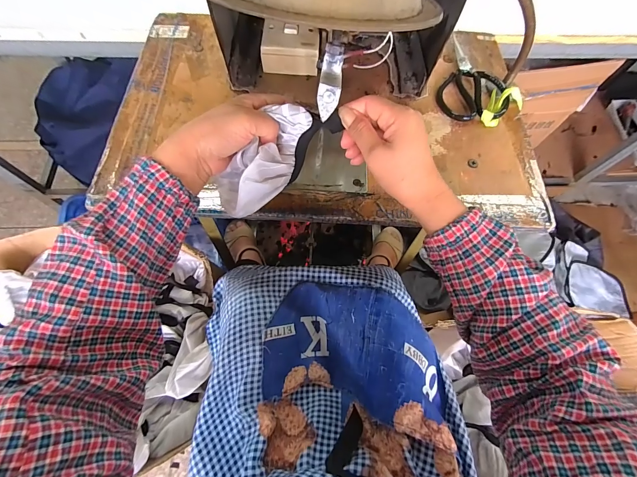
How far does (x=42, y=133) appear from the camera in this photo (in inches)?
41.42

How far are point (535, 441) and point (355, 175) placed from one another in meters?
0.324

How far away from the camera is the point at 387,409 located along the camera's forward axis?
0.393m

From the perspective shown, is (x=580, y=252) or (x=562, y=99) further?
(x=580, y=252)

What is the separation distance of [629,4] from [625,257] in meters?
0.891

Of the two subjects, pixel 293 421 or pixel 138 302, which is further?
pixel 293 421

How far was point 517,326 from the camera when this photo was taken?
26.5 cm

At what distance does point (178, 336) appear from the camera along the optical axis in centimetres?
58.1

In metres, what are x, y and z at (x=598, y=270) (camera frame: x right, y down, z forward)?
(0.962, 0.110, 1.032)

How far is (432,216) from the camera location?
11.40 inches

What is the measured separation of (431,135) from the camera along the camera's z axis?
446 millimetres

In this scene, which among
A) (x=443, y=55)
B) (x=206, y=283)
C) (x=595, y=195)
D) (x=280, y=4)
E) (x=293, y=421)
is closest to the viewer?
(x=280, y=4)

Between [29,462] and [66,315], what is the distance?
9.4cm

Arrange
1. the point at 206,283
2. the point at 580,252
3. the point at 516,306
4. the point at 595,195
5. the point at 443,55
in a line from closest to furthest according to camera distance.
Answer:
the point at 516,306, the point at 443,55, the point at 206,283, the point at 580,252, the point at 595,195

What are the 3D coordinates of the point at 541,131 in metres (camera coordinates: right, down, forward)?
(0.775, -0.373, 1.043)

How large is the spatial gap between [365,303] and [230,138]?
29.8 cm

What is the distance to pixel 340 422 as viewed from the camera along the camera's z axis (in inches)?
17.06

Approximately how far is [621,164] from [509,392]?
134.6 cm

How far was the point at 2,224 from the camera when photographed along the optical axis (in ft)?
4.081

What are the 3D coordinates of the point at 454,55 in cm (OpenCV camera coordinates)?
(23.0, -30.9, 50.7)

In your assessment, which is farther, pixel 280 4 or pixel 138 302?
pixel 138 302

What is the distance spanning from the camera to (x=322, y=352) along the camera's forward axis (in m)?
0.485

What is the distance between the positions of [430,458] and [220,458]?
0.913 ft
